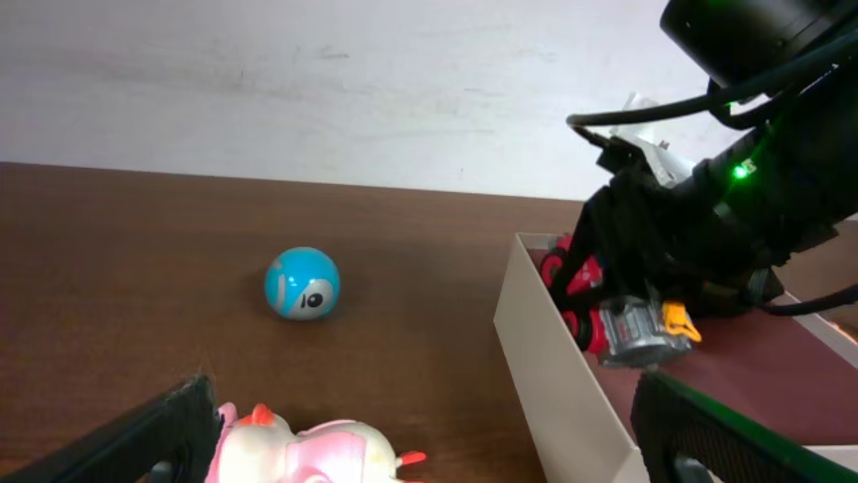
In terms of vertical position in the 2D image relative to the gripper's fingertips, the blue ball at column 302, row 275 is further up.
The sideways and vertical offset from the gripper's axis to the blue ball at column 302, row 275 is 9.8 cm left and 9.7 cm down.
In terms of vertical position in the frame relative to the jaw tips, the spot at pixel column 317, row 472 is further down.
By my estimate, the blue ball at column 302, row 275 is 33.2 cm from the camera.
